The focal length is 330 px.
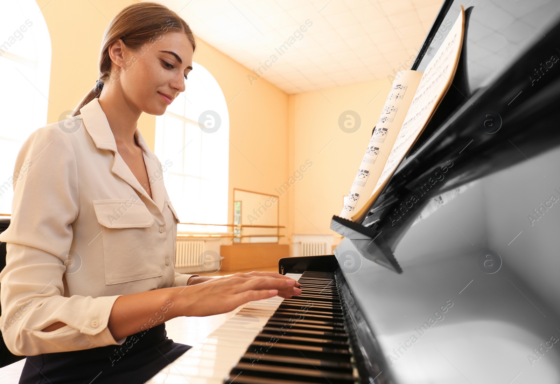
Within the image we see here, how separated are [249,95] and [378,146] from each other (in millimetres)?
7627

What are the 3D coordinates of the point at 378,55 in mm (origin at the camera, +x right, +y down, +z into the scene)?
(2188, -3027, 7375)

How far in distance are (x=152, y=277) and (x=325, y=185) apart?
8219 millimetres

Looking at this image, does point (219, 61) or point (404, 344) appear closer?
point (404, 344)

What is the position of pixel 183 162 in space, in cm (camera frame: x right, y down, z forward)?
(-192, -60, 661)

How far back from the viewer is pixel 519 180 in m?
0.37

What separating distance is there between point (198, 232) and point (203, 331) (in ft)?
13.6

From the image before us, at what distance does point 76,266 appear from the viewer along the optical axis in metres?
0.79

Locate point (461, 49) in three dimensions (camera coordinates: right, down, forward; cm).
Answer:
(29, -23, 53)

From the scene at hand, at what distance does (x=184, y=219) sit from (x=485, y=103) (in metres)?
6.41

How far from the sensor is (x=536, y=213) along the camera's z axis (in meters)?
0.33

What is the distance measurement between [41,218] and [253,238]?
746 cm

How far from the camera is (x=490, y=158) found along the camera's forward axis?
1.47ft

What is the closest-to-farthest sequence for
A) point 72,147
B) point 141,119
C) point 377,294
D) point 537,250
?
point 537,250 → point 377,294 → point 72,147 → point 141,119

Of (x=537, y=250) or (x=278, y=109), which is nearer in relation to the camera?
(x=537, y=250)

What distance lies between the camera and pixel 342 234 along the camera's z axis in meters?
0.81

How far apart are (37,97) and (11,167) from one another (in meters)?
0.93

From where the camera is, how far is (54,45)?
4203mm

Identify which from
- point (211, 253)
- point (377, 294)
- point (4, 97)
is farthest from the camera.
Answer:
point (211, 253)

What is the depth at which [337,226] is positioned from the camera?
70cm

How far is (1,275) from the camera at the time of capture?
702mm

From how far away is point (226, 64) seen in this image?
7.37 meters

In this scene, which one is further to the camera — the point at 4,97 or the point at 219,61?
the point at 219,61
